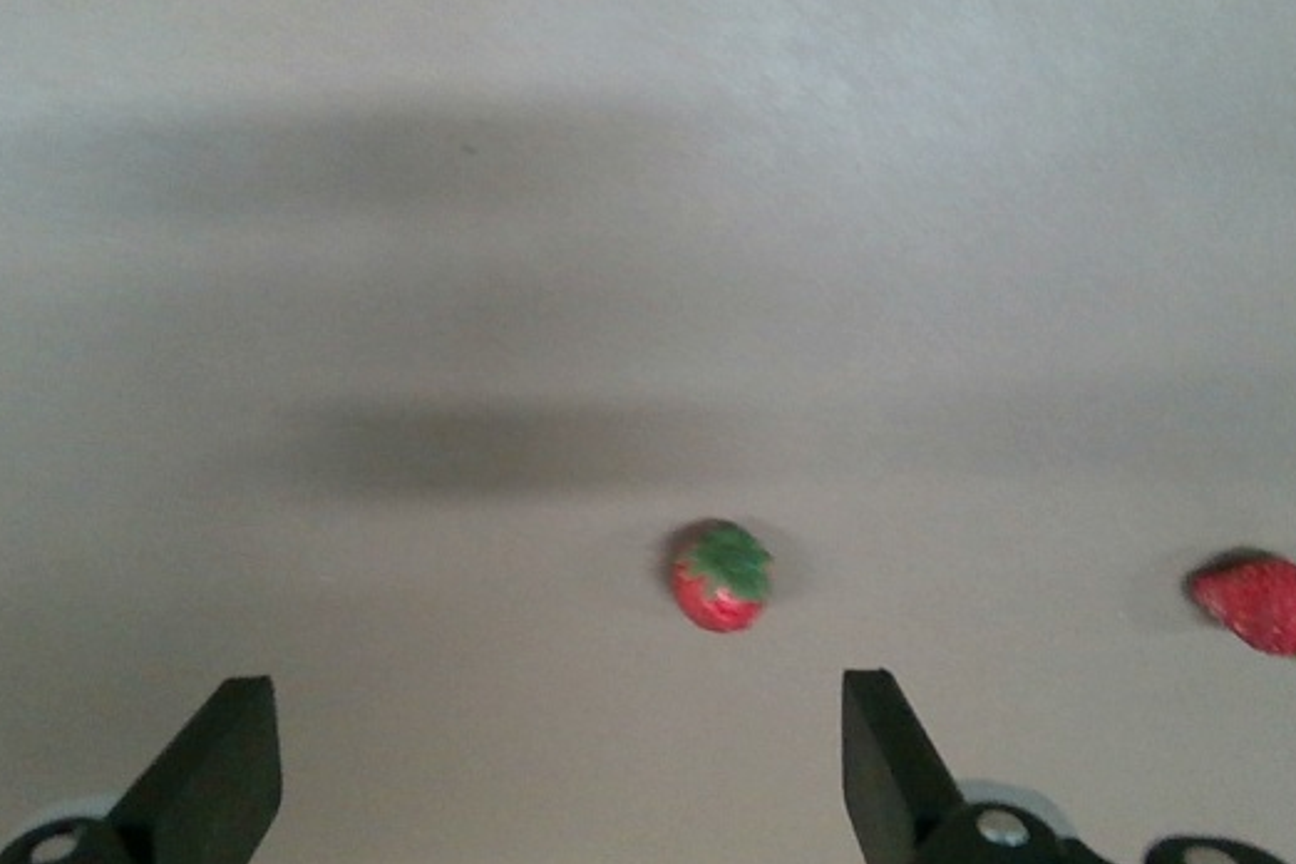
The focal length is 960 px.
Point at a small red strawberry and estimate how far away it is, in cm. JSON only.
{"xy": [1267, 599], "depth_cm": 29.3}
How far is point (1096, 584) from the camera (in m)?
0.317
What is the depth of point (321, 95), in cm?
28.4
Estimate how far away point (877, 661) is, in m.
0.326
